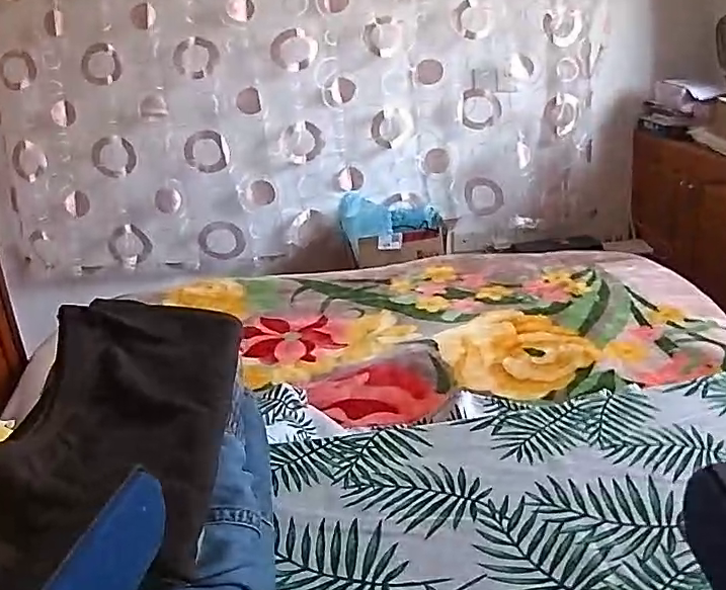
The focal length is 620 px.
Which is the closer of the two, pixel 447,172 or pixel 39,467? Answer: pixel 39,467
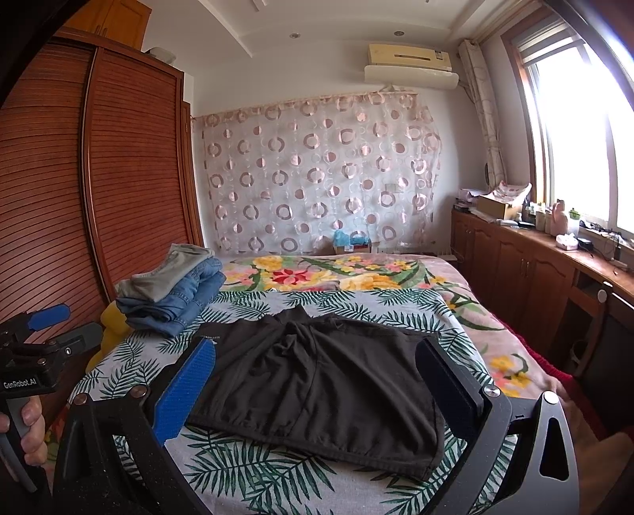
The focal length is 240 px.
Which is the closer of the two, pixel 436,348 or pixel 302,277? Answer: pixel 436,348
